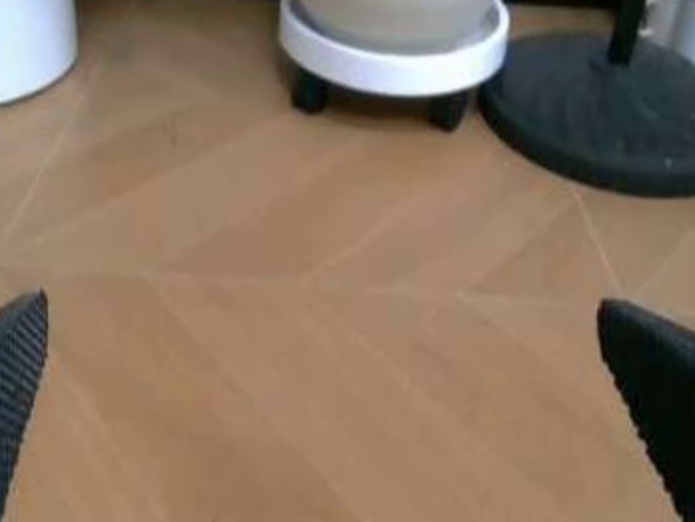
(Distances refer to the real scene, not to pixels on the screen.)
distance from the spot at (566, 405) to the spot at (680, 103) ... 570mm
distance from the spot at (128, 465) to the spot at (224, 413) ... 108mm
distance from the spot at (492, 485) to the spot at (496, 189) ... 440mm
depth of the spot at (128, 465) ... 615mm
